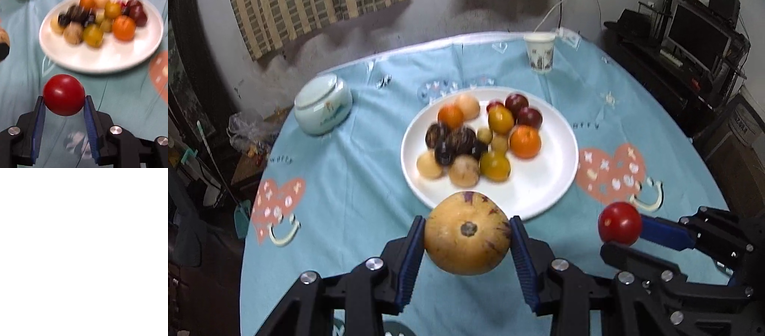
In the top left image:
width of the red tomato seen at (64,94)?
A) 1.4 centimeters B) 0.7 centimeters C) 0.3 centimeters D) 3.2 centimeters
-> D) 3.2 centimeters
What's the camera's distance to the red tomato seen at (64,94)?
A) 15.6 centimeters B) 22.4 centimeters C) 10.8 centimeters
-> C) 10.8 centimeters
